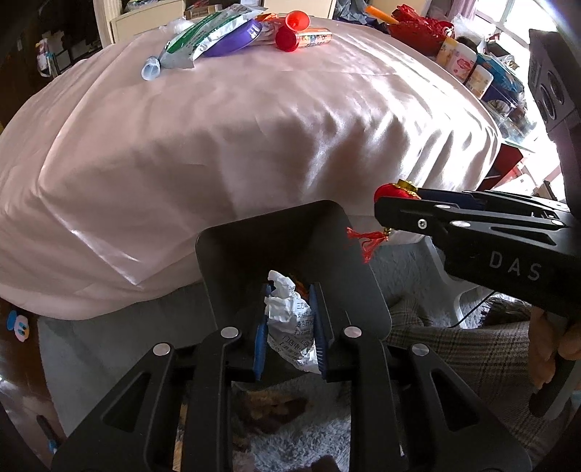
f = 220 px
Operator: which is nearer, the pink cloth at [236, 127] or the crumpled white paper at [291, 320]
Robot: crumpled white paper
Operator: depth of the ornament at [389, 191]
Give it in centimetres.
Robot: 12.7
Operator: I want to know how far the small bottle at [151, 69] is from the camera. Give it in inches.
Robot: 5.4
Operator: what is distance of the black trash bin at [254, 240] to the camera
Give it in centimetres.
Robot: 25.2
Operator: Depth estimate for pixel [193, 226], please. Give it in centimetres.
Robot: 22.2
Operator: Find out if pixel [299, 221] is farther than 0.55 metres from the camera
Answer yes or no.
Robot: No
